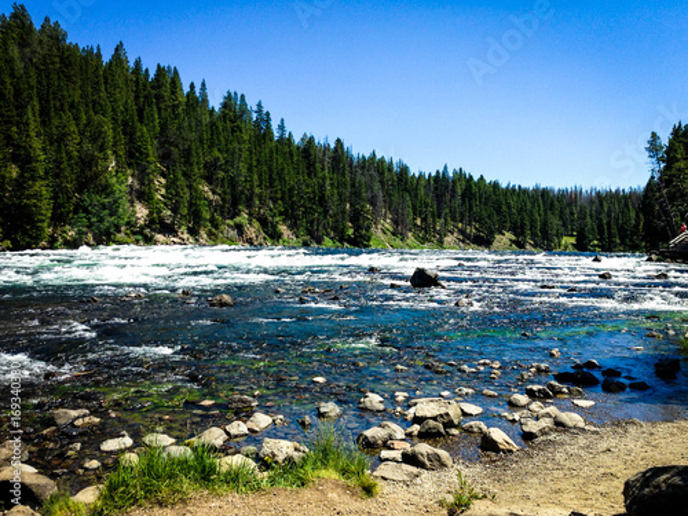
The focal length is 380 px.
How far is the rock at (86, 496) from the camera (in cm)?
446.9
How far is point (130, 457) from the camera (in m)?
4.69
